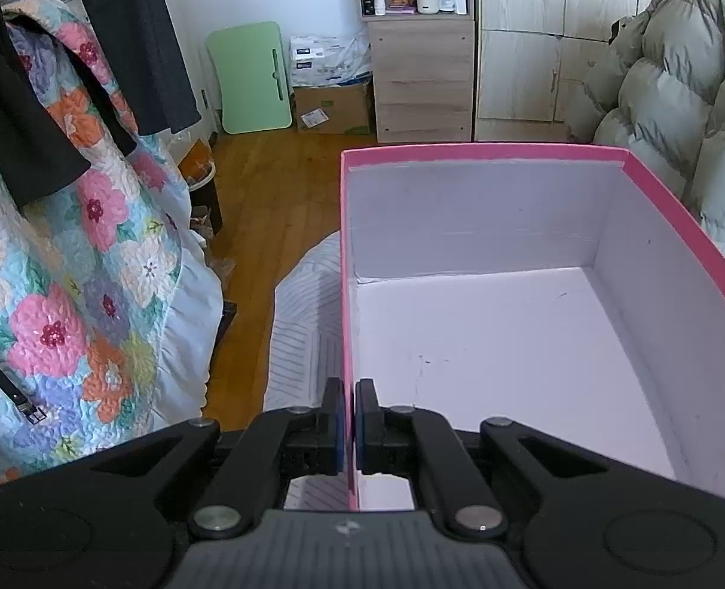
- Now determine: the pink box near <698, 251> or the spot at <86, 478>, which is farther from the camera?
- the pink box near <698, 251>
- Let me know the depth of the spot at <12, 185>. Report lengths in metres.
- ~0.548 metres
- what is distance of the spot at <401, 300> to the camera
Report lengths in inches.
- ~12.8 inches
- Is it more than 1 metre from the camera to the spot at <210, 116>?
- yes
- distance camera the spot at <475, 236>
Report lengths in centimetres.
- ~31.0 centimetres
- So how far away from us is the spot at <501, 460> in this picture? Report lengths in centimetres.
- ~8.2 centimetres
